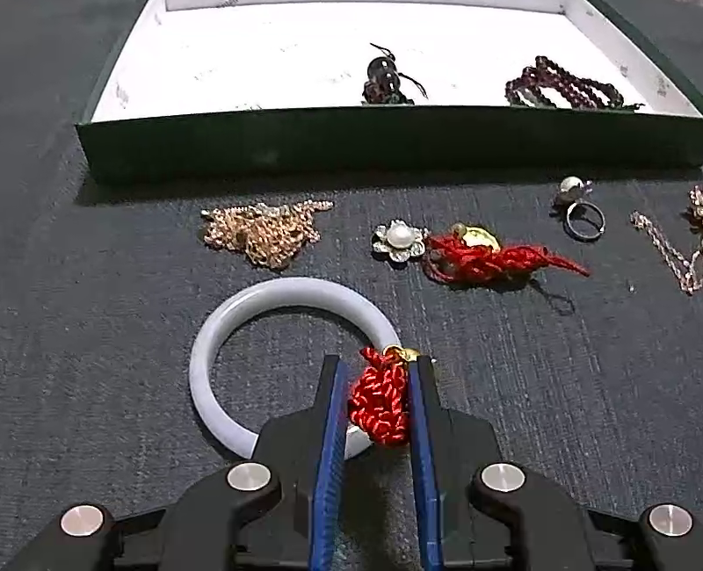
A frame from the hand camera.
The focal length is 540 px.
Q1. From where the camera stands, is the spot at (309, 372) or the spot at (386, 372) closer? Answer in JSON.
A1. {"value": "spot at (386, 372)"}

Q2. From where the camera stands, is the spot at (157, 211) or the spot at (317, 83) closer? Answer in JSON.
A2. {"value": "spot at (157, 211)"}

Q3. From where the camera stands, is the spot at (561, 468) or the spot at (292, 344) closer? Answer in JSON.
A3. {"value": "spot at (561, 468)"}

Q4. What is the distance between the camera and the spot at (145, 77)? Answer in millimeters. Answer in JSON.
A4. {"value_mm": 288}

